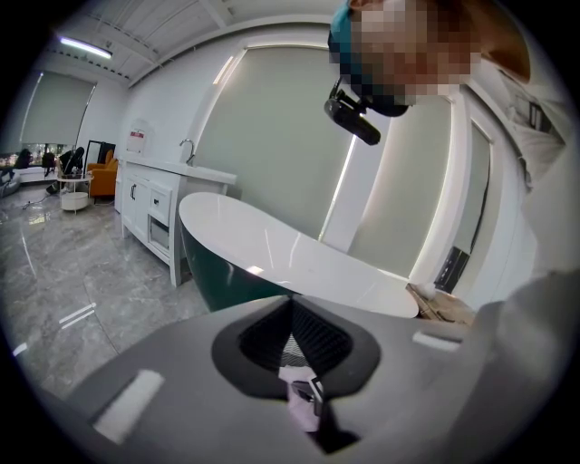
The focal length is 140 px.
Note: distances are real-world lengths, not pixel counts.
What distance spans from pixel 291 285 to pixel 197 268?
0.29 metres

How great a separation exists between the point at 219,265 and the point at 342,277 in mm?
843

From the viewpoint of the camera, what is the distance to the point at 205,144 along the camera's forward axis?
1161 mm

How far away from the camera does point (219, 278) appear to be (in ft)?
1.11

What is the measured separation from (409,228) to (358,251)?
0.52 meters

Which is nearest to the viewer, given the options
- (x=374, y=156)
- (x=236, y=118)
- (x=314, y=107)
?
(x=374, y=156)

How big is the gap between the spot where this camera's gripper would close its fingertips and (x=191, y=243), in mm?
369

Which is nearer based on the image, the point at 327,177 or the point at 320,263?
the point at 320,263

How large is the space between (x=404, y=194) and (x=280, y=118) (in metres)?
1.27

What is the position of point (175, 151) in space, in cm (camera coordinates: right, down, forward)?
(-118.6, -78.7, 100.0)

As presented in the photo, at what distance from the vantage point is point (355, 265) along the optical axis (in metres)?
0.91

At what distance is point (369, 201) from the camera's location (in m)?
1.04

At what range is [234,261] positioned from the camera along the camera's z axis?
327mm

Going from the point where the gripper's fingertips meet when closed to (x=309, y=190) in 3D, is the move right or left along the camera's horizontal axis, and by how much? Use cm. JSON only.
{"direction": "right", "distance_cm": 12.2}

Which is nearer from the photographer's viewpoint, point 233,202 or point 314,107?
point 233,202

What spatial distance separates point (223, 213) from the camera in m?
0.74

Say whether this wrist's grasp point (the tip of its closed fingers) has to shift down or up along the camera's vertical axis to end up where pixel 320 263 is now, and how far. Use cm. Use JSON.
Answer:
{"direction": "down", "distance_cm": 18.6}

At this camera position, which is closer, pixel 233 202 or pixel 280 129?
pixel 233 202

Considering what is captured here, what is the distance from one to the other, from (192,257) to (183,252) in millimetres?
607

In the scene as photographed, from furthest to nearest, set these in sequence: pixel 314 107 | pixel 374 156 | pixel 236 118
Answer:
pixel 236 118 > pixel 314 107 > pixel 374 156

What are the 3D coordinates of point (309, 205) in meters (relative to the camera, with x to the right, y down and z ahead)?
(0.131, -0.206, 1.112)

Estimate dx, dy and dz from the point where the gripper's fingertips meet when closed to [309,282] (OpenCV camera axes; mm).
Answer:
(106, 325, 836)

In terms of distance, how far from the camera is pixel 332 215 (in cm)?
96.7

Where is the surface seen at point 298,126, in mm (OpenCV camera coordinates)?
(42, -883, 998)

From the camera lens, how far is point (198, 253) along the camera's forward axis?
1.075 ft

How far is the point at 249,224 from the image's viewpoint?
893mm

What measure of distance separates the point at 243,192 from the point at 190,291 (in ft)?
3.01
